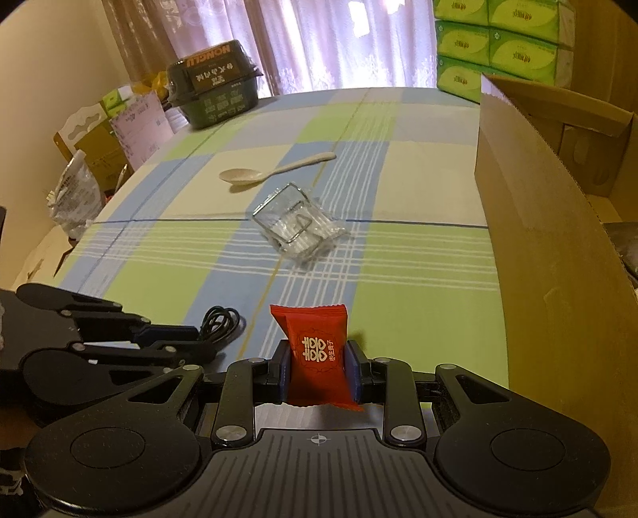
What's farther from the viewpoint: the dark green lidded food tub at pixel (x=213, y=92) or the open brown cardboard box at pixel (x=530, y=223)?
the dark green lidded food tub
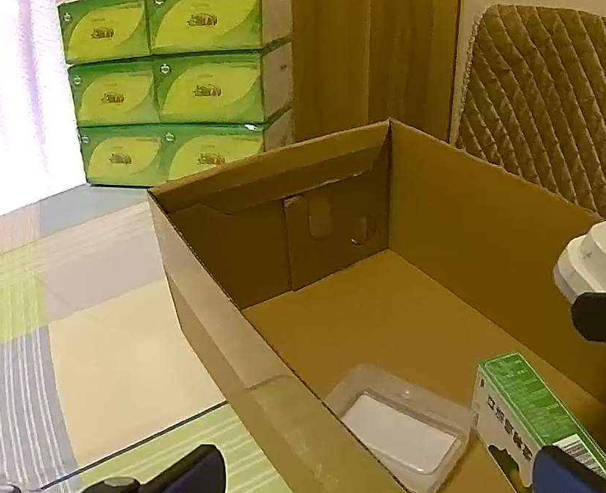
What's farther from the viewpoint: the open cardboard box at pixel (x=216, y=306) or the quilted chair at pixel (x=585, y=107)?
the quilted chair
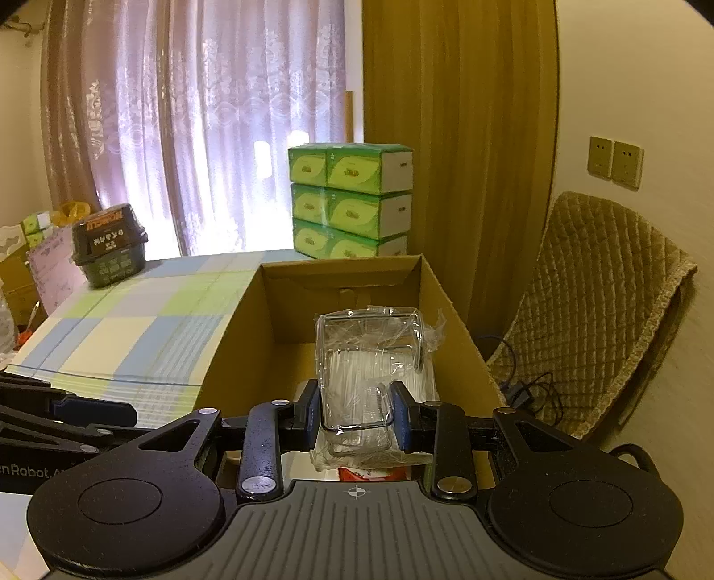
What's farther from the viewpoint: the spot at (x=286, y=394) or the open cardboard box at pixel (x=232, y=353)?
the spot at (x=286, y=394)
